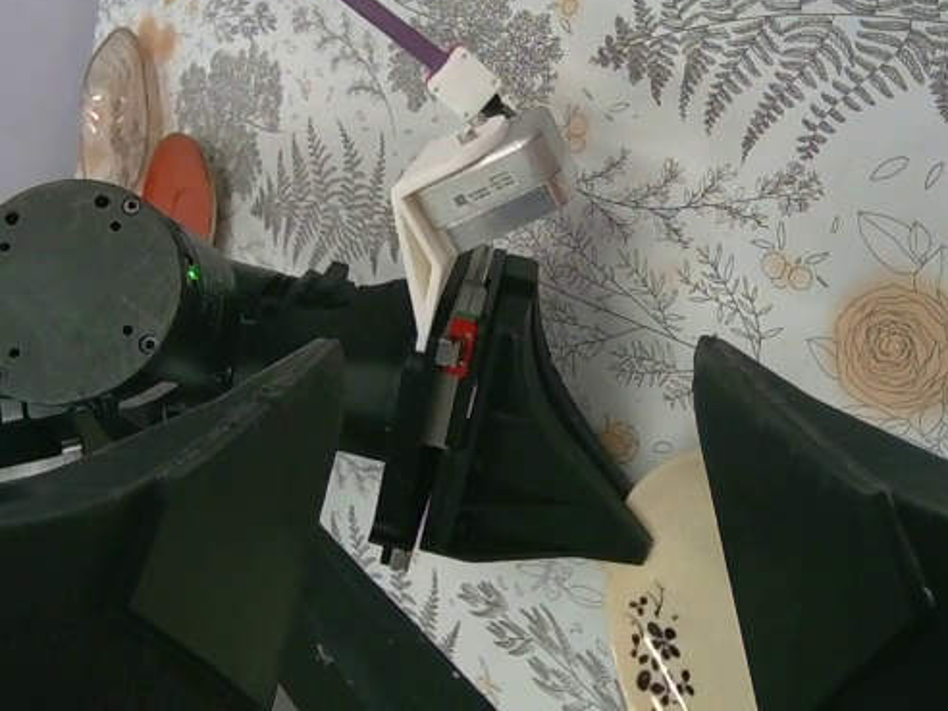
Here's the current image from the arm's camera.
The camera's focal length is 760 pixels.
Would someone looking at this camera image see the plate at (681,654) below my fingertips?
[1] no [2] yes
[2]
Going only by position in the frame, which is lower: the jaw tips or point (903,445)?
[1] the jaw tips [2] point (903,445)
[2]
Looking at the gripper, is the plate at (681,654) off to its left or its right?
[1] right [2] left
[1]
